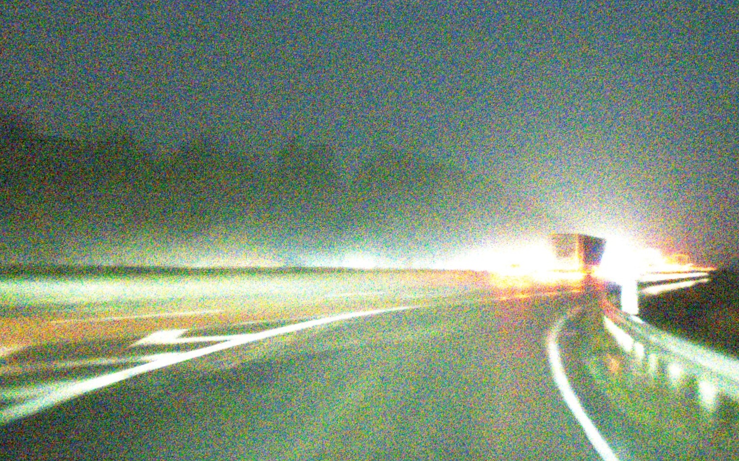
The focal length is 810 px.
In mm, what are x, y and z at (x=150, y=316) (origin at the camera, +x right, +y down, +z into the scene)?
(-5499, 2069, 20791)

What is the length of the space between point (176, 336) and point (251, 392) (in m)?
6.46

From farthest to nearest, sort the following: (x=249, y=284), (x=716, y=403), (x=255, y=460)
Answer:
(x=249, y=284)
(x=716, y=403)
(x=255, y=460)

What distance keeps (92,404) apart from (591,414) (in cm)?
508

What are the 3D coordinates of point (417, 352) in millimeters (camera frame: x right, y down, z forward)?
(774, 1886, 13037)

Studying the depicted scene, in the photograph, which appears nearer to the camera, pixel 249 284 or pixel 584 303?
pixel 584 303

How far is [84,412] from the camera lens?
7530mm

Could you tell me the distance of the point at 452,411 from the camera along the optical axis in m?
8.03

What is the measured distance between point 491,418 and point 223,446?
2.71 m

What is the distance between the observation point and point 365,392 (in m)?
8.97

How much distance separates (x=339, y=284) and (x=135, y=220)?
32.2 m

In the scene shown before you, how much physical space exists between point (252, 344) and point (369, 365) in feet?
11.7

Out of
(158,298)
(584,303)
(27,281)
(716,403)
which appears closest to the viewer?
(716,403)

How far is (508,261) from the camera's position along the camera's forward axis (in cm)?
6578

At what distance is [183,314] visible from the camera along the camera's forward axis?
862 inches

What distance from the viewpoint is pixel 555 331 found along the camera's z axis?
61.0 ft

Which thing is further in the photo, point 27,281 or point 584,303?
point 27,281

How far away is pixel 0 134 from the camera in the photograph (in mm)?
68256

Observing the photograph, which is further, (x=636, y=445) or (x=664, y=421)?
(x=664, y=421)

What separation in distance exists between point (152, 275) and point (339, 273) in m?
15.3

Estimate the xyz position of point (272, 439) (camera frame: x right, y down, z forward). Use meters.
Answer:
(-0.79, 1.61, 6.57)

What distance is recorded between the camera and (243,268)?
42201 mm

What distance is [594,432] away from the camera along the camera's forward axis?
720 centimetres
